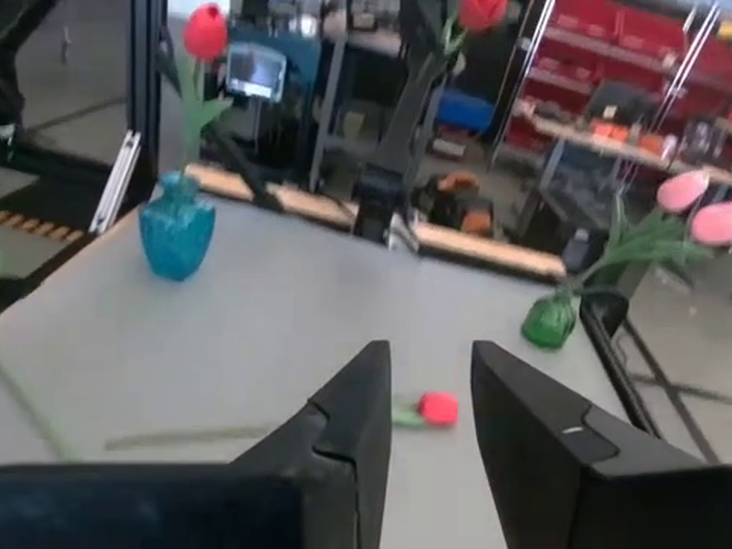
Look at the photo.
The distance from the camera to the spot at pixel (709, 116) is 369.1 cm.
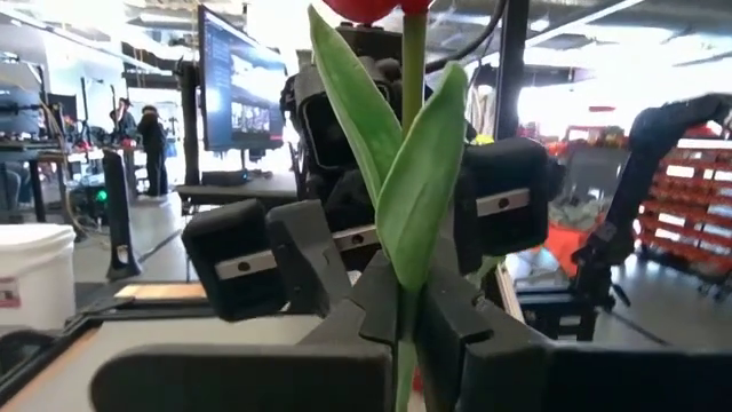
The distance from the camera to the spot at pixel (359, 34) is 22.7 cm.
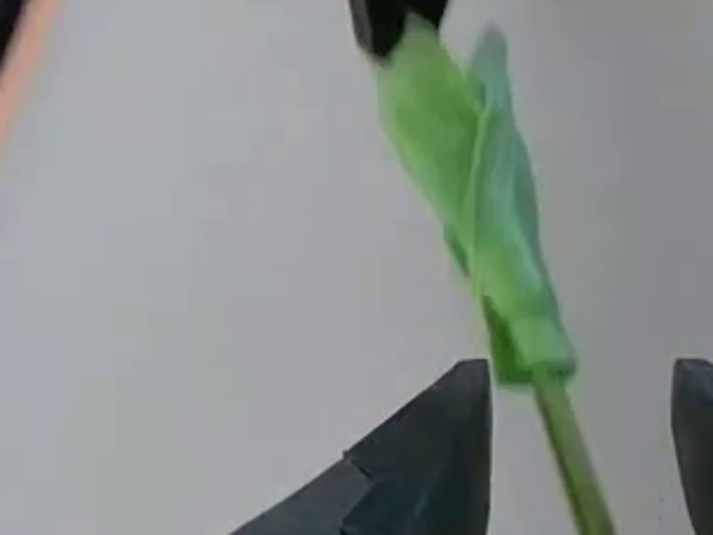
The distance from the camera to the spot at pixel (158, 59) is 47.4 cm.
